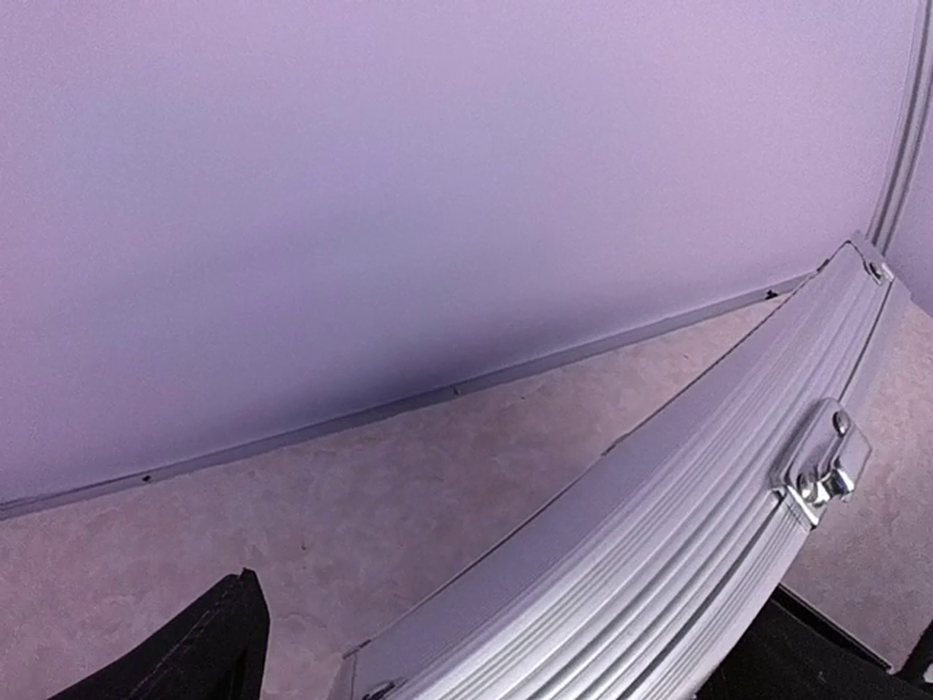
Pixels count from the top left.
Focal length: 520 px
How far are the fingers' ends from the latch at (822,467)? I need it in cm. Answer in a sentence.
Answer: From the end effector fingertips to the latch at (822,467) it is 7.3 cm.
